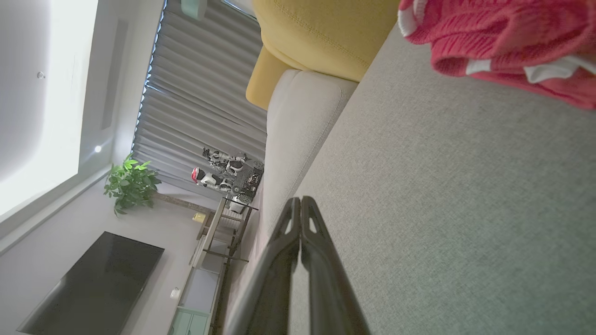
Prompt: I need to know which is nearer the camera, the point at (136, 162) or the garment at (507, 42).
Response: the garment at (507, 42)

